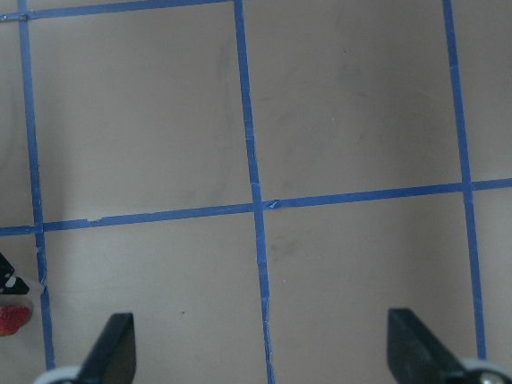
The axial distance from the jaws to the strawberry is twenty-six centimetres.
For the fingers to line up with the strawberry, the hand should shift twenty-four centimetres left.
